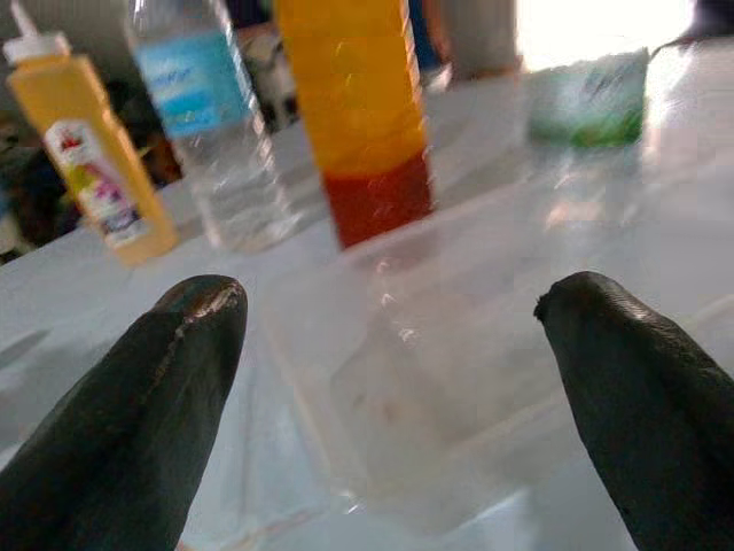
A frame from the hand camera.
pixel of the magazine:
Not found.
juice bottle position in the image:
column 360, row 114
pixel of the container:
column 423, row 378
